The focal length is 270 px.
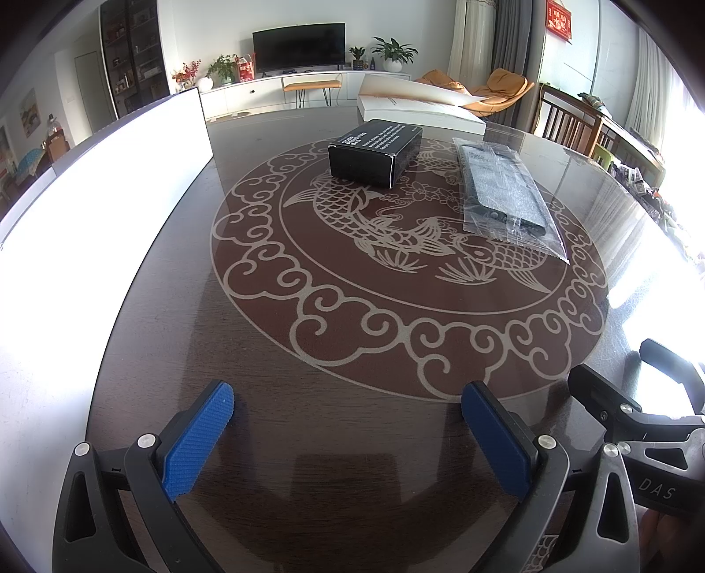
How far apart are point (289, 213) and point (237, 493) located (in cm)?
18.3

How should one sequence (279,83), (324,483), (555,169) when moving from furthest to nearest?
(279,83) → (555,169) → (324,483)

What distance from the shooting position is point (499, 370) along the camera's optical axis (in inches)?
4.71

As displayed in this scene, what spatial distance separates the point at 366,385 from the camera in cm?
11.9

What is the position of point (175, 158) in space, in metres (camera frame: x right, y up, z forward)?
(-0.165, 0.143, 0.199)

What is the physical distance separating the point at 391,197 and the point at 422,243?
6.0 cm

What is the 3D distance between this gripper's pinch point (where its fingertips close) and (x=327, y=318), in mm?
30

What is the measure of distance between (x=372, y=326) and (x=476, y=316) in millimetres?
60

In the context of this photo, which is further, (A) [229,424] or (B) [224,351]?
(B) [224,351]

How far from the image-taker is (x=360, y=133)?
21.8cm

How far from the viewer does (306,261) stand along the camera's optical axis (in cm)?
16.4

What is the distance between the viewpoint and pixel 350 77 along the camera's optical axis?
1884 mm

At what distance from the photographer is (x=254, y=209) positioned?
20.0 centimetres

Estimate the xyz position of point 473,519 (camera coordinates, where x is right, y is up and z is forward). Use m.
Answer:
(0.054, -0.091, 0.078)

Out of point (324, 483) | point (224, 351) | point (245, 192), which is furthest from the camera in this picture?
point (245, 192)

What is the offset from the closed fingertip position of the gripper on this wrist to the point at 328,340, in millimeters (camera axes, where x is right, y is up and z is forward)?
(-8, 17, 2)

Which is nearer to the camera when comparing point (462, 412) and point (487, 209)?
point (462, 412)

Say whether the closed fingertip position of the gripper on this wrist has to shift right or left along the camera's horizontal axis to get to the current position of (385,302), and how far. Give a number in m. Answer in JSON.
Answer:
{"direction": "right", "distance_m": 0.022}

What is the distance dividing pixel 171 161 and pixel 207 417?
23.7 cm

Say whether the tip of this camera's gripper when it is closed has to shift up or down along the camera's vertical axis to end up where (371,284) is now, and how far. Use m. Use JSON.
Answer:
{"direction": "up", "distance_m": 0.046}

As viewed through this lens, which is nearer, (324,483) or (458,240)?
(324,483)

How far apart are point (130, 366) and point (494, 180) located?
33.1cm

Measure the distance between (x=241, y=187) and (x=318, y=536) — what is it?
26.3cm

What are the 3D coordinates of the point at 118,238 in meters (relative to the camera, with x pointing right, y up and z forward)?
(-0.160, 0.047, 0.138)

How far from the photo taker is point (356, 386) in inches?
4.66

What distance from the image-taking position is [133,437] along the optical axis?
3.78 inches

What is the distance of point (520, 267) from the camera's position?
0.163 m
